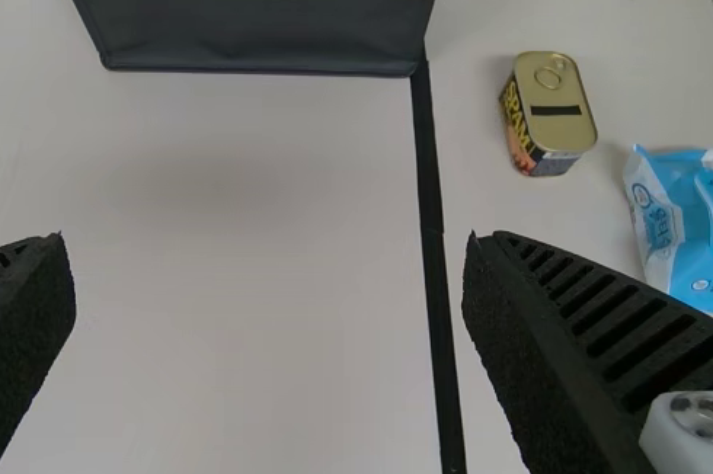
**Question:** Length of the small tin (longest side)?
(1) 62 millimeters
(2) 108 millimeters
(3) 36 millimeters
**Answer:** (2)

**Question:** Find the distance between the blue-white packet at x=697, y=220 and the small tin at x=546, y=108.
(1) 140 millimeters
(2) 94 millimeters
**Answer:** (1)

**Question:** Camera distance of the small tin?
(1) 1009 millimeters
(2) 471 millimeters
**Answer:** (2)

